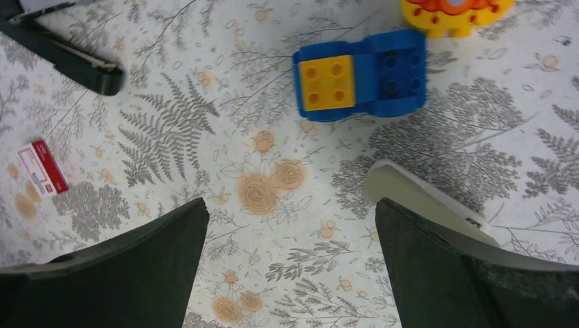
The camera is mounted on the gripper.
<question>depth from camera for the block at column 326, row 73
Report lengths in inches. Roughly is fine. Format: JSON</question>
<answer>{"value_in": 7}</answer>
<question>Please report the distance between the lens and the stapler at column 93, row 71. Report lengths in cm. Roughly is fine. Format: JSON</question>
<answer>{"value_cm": 27}</answer>
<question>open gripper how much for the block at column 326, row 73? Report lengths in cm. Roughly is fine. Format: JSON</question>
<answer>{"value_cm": 3}</answer>
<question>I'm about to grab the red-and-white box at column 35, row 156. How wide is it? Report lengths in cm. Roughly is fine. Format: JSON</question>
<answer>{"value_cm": 4}</answer>
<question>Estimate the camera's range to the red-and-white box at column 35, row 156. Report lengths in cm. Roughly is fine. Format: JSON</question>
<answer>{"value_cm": 35}</answer>
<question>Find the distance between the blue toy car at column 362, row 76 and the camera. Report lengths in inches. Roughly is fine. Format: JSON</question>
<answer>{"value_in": 8}</answer>
